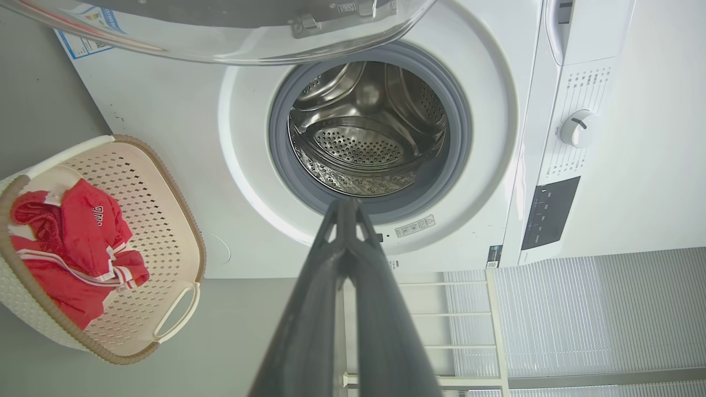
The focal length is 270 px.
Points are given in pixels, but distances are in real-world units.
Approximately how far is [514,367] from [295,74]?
1.85 meters

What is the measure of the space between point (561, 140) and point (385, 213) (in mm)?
323

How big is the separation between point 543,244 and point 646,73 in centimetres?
34.1

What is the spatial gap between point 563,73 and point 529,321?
160.3cm

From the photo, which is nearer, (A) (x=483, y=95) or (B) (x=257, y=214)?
(A) (x=483, y=95)

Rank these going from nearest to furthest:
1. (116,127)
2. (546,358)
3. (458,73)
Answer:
1. (458,73)
2. (116,127)
3. (546,358)

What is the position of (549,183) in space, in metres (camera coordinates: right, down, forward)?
(0.354, -0.013, 0.471)

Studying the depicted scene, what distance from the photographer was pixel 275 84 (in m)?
0.43

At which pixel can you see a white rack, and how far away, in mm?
(496, 314), 1549 mm

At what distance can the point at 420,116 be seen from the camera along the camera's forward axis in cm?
76.2

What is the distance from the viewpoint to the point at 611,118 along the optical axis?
1.414ft

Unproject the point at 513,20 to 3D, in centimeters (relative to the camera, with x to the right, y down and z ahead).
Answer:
(21.3, -22.3, 34.2)

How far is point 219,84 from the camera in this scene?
1.383 feet

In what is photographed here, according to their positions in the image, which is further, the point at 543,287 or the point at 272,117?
the point at 543,287

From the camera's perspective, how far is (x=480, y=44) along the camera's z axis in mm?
371

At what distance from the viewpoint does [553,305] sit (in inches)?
58.06

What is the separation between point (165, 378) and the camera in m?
0.58

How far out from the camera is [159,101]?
44.6 centimetres
